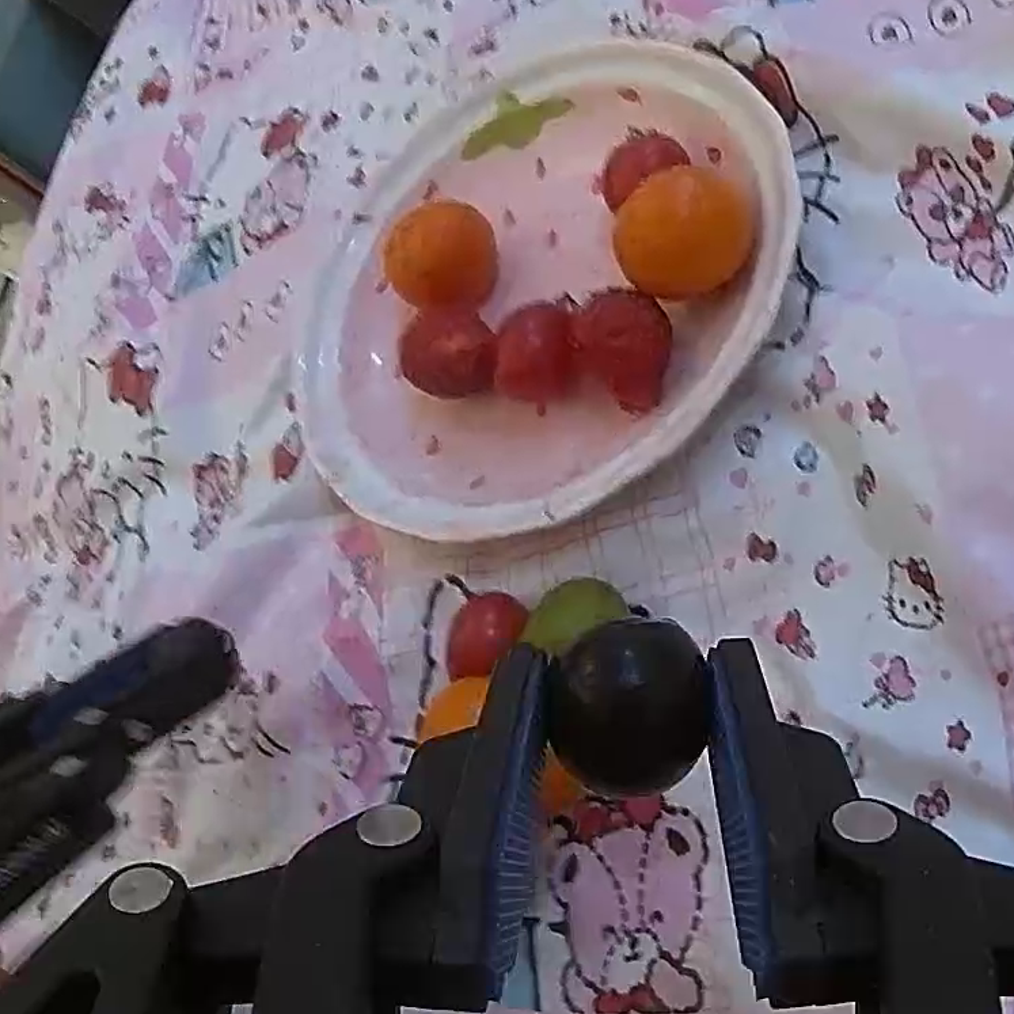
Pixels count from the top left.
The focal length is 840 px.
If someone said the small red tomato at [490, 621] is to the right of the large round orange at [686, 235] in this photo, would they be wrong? Yes
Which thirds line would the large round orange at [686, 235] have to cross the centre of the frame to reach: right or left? Left
